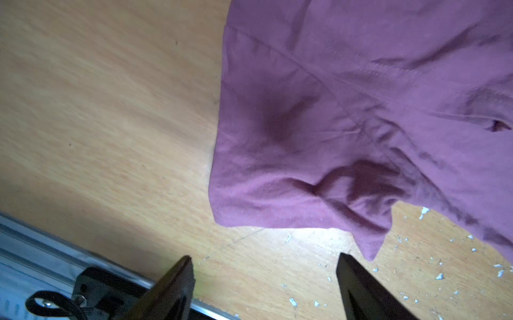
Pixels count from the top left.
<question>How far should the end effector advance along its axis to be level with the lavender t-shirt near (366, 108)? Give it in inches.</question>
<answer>About 3.2 in.</answer>
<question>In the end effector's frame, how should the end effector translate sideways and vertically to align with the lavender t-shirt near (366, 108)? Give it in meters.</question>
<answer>Right: 0.083 m and up: 0.059 m.</answer>
